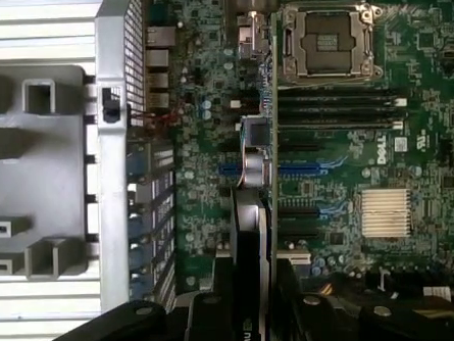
How wide does the finned heatsink measure? In m, please.
=> Around 0.04 m.
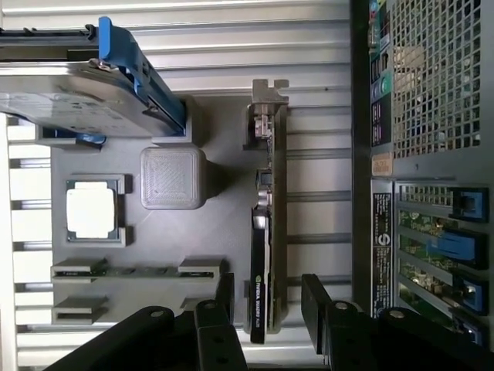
How wide does the grey block measure? In m, please.
=> Around 0.03 m.
